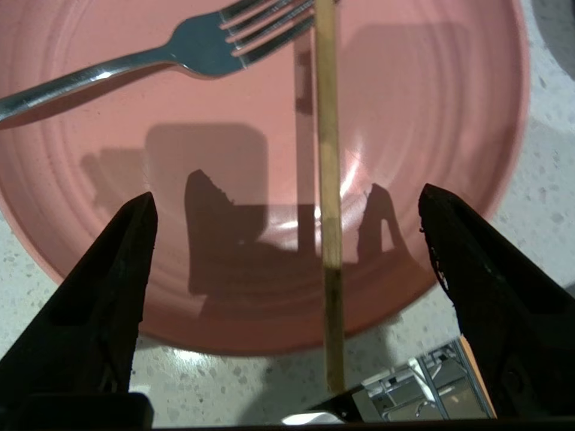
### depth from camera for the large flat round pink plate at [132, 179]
approx. 16.5 centimetres

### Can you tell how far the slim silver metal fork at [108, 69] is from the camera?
approx. 15.3 centimetres

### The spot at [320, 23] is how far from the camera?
approx. 16.5 centimetres

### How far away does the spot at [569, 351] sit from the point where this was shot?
approx. 6.6 centimetres

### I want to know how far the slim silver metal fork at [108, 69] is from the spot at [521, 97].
approx. 16.0 centimetres

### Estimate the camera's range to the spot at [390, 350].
approx. 17.1 centimetres

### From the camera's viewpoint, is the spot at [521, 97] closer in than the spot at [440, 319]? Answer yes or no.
yes

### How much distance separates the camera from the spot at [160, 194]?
approx. 16.5 centimetres

